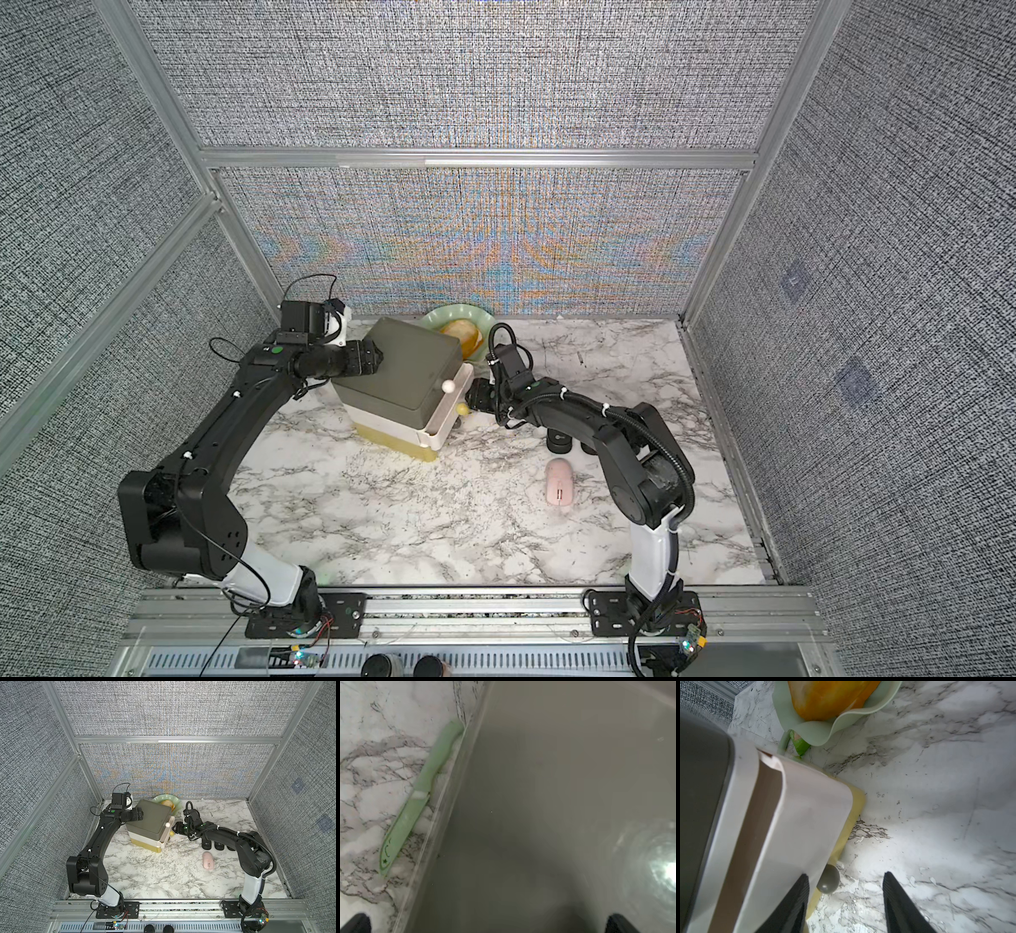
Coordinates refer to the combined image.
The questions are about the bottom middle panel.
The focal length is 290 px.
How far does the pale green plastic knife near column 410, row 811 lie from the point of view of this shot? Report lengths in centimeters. 28cm.
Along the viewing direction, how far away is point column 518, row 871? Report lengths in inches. 4in.
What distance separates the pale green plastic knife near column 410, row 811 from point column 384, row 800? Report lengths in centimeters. 3cm.
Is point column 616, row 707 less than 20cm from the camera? Yes.
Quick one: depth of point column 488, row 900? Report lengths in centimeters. 10cm.
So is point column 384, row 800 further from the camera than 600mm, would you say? No.
